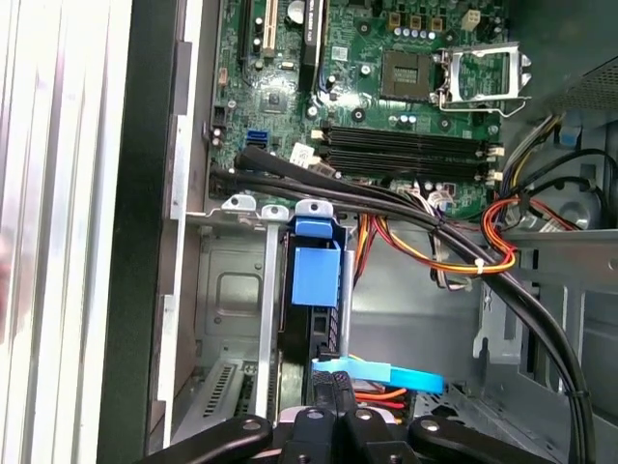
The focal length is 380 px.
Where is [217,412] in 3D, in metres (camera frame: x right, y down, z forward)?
(-0.053, 0.103, 0.221)

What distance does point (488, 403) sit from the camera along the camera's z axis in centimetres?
31.5

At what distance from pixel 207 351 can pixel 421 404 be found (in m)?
0.180

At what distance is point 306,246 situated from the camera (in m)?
0.177

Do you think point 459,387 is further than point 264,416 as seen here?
Yes

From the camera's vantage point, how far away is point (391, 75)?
1.057 ft

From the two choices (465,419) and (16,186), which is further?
(16,186)

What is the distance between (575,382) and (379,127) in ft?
0.735

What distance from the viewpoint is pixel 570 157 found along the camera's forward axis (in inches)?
12.20

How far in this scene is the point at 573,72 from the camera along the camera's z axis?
25.9 cm

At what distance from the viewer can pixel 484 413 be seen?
27.7 centimetres

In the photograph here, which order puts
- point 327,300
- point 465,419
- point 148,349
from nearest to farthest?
point 148,349 → point 327,300 → point 465,419

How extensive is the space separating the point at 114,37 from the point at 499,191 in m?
0.353

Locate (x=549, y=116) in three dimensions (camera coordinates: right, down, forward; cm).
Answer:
(20.4, -10.2, 32.1)

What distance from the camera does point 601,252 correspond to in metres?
0.217

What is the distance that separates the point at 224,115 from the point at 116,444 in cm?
24.1

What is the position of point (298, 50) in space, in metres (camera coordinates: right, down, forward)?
(-0.009, -0.155, 0.318)

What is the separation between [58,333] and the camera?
318 mm

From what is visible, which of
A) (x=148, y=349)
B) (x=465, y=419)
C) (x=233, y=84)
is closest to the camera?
(x=148, y=349)

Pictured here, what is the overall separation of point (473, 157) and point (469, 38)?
0.105 metres

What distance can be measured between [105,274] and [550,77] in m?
0.384

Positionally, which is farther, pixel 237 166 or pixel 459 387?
pixel 459 387

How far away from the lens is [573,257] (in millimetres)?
238
